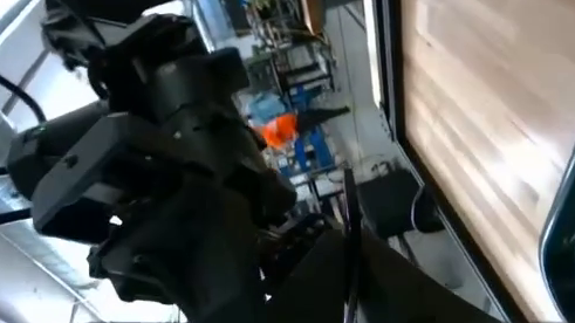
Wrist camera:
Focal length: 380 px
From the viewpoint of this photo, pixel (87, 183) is 136 mm away.
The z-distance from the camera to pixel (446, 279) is 3439 mm.
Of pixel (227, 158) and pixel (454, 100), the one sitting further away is pixel (454, 100).
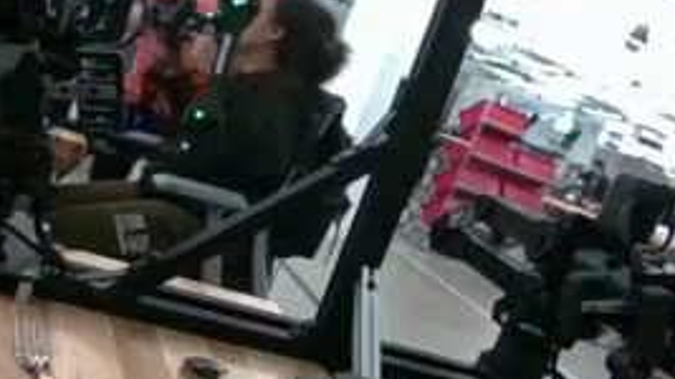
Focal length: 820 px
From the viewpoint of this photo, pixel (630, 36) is 5064 mm away.
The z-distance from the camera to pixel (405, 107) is 795 mm.
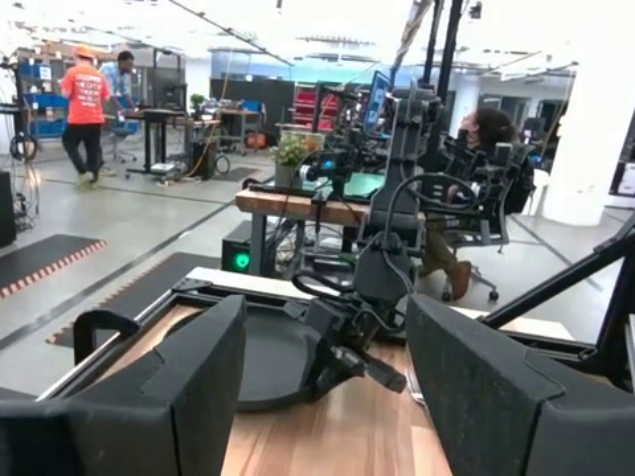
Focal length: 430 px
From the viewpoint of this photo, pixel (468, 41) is 4899 mm away.
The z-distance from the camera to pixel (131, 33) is 5239 mm.
